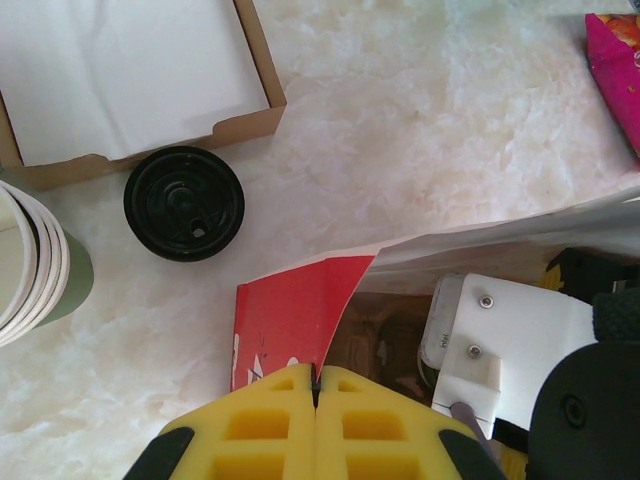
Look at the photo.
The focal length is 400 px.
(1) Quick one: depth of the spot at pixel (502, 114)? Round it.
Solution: Looks like 44 centimetres.
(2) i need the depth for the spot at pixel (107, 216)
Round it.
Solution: Estimated at 32 centimetres.
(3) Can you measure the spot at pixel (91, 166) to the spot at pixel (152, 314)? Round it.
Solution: It comes to 12 centimetres.
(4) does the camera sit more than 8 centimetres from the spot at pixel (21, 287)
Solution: yes
